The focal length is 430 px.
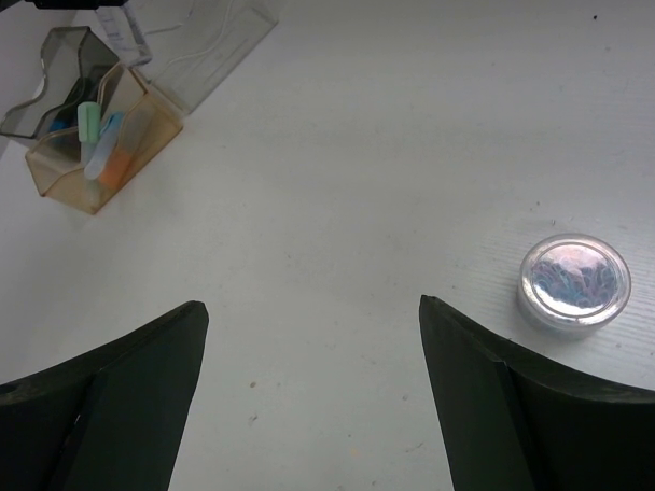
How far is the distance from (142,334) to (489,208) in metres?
0.29

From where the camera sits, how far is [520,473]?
0.236 ft

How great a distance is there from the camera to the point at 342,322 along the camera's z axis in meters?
0.34

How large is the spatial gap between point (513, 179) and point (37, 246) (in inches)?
21.42

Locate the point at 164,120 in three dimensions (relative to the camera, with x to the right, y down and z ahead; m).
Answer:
(-0.188, -0.145, 0.492)

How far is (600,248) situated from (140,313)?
1.308ft

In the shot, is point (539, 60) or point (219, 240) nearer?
point (539, 60)

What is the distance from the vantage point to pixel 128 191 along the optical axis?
0.49 metres

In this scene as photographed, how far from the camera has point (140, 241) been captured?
460mm

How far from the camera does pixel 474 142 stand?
355mm

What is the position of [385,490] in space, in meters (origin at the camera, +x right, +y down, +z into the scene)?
(0.040, 0.172, 0.293)

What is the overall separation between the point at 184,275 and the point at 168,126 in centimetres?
19.1

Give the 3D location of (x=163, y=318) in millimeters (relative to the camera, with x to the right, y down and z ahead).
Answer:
(-48, 21, 123)

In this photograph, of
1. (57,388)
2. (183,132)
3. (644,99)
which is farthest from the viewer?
(183,132)

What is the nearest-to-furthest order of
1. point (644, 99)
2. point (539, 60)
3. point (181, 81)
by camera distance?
point (644, 99), point (539, 60), point (181, 81)

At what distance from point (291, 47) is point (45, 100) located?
1.134 ft

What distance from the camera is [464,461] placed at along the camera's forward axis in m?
0.10

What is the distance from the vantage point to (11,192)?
0.58m

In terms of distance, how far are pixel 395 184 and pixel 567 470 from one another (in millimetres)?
321

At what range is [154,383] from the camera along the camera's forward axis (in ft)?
0.34

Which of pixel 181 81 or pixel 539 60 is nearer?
pixel 539 60

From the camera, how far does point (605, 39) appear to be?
342 millimetres

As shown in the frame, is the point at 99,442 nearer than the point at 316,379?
Yes
